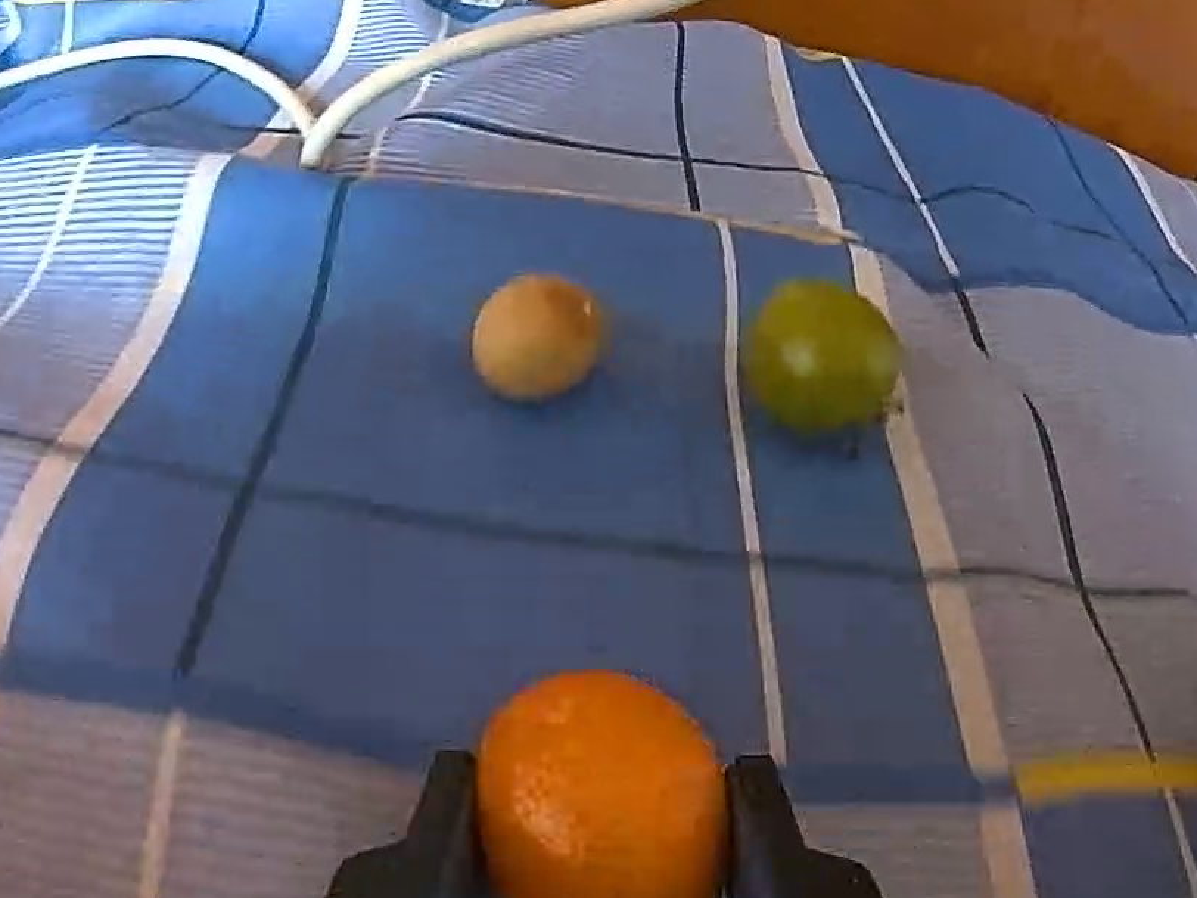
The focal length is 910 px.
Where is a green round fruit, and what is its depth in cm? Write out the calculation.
Location: (821, 359)
Endpoints: (740, 358), (901, 358)
Apparent size = 901 - 740 = 161 px
True size ≈ 3.4 cm
Depth = focal length × true size / apparent size = 910 × 3.4 / 161 = 19.2 cm
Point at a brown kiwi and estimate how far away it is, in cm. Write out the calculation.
Location: (537, 336)
Endpoints: (470, 338), (609, 338)
Apparent size = 609 - 470 = 139 px
True size ≈ 2.8 cm
Depth = focal length × true size / apparent size = 910 × 2.8 / 139 = 18.3 cm
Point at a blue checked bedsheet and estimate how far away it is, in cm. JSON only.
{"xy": [165, 429], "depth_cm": 16.3}
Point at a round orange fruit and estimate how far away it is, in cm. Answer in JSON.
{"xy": [600, 820], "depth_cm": 9.8}
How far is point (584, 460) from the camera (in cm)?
17.7
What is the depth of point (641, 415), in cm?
18.7
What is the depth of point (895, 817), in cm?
13.8
